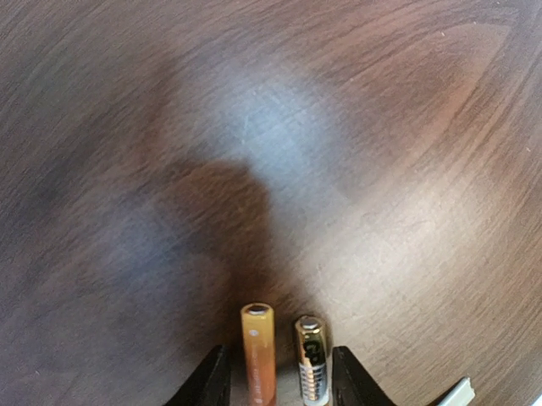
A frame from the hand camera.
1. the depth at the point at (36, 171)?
Estimated at 7.9 centimetres.
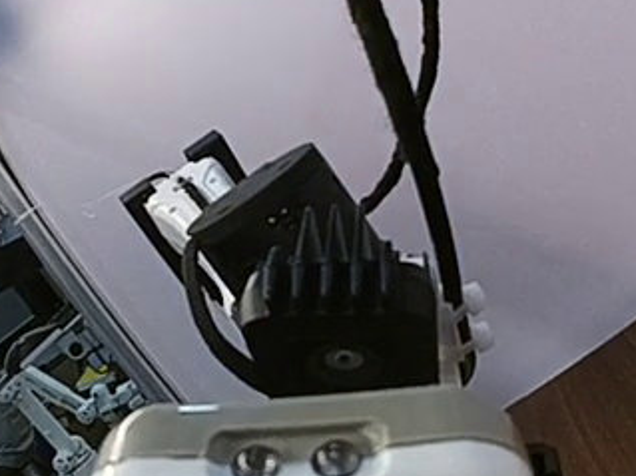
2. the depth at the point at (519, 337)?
Estimated at 81.4 centimetres.
